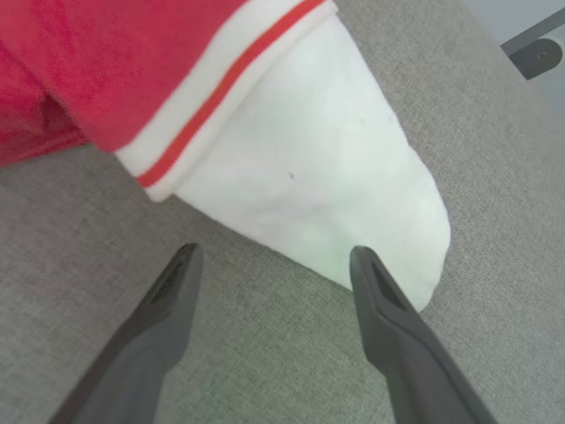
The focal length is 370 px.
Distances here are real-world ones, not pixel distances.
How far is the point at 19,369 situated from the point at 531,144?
0.288 meters

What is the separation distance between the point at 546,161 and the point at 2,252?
0.298 m

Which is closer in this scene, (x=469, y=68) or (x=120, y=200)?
(x=120, y=200)

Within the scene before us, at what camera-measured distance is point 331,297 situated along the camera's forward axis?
6.27 inches

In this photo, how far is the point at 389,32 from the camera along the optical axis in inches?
7.62

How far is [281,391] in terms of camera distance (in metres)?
0.147

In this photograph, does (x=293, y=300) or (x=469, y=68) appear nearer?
(x=293, y=300)

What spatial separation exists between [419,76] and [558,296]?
0.161 meters

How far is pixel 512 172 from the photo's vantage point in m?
0.228

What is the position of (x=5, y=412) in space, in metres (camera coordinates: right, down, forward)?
(-0.083, 0.061, 0.111)

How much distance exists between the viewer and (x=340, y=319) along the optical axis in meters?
0.160

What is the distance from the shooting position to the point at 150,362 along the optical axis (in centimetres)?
7.7

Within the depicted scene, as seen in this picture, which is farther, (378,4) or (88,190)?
(378,4)

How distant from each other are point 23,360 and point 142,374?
0.220 feet

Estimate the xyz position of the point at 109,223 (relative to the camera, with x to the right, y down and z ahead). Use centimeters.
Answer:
(-5.8, 0.4, 12.5)

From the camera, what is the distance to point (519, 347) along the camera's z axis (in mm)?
212

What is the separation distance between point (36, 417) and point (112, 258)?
5.2 centimetres

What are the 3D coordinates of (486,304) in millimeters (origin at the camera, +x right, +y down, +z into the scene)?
(107, 49, 203)

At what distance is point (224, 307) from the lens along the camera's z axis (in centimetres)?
13.9

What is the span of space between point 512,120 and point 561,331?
13.2 centimetres

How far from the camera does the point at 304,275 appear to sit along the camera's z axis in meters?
0.154
